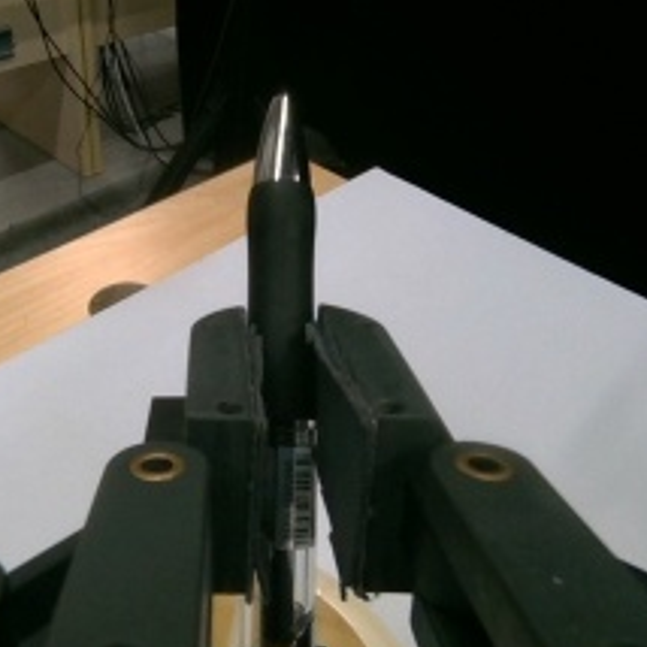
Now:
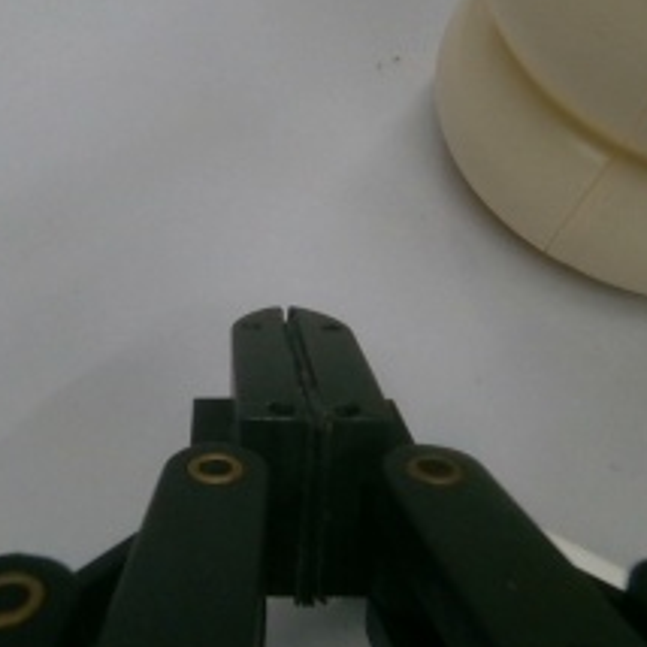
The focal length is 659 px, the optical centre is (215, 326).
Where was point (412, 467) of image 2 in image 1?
on the gripper
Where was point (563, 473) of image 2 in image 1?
out of view
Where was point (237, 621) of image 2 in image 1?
on the gripper
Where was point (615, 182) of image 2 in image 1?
out of view
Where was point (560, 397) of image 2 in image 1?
out of view
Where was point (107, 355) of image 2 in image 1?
out of view
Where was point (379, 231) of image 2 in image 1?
out of view
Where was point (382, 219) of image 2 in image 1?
out of view
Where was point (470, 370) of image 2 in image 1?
out of view
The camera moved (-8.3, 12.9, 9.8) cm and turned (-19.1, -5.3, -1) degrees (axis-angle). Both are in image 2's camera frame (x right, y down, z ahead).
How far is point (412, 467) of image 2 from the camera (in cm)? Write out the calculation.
In image 1: it moves with the camera, so can't triangulate
Depth ≈ 7.2 cm
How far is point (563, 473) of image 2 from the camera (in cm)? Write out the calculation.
In image 1: out of view, so can't triangulate
Depth ≈ 12.4 cm
